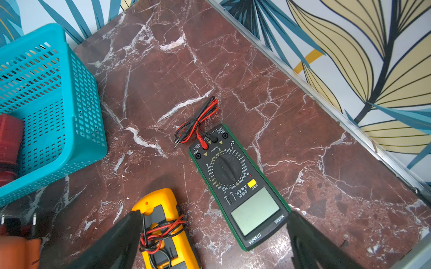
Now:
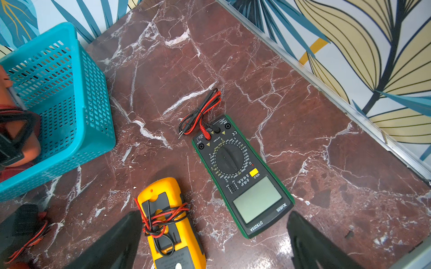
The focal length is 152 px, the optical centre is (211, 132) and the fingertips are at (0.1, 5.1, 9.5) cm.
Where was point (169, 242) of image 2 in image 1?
[166, 258]
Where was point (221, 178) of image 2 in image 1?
[219, 189]
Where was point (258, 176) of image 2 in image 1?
[256, 187]
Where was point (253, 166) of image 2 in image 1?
[251, 177]
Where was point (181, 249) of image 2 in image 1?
[178, 264]
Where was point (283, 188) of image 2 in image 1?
[281, 199]
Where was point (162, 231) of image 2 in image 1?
[158, 246]
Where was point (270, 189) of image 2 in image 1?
[268, 200]
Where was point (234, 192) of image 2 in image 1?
[232, 204]
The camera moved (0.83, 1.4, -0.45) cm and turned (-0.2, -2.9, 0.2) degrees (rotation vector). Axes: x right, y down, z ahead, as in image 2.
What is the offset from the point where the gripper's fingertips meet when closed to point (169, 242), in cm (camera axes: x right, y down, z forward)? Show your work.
Match in image 1: (166, 258)
Lens distortion: small, but non-square pixels can throw off triangulation
Depth: about 22.2 cm
Right of the camera: about -6.2 cm
Down from the camera: about 15.1 cm
From the fingertips = (right, down, depth) - fingertips = (-6.2, 15.1, 22.2) - (0.1, 5.1, 9.5) = (-6.3, 10.0, 12.7) cm
Between the fingers? no
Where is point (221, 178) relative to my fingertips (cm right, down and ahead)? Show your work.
Match in image 1: (219, 189)
Lens distortion: small, but non-square pixels can throw off triangulation
Depth: about 23.9 cm
Right of the camera: about 1.6 cm
Down from the camera: about 6.8 cm
From the fingertips = (right, down, depth) - fingertips = (1.6, 6.8, 23.9) - (0.1, 5.1, 9.5) = (1.5, 1.7, 14.4) cm
Between the fingers? no
